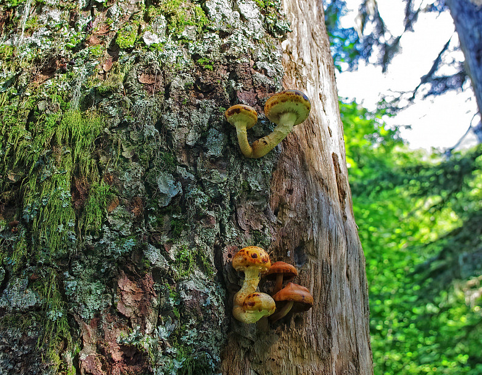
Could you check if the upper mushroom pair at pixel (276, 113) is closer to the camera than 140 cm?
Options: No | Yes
Yes
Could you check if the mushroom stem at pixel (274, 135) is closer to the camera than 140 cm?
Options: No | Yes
Yes
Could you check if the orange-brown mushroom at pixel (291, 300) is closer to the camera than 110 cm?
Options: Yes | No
Yes
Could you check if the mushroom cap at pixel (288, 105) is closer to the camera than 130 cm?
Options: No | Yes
Yes
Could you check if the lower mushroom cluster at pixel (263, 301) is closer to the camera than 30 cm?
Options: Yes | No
No
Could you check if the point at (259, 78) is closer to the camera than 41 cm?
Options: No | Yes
No
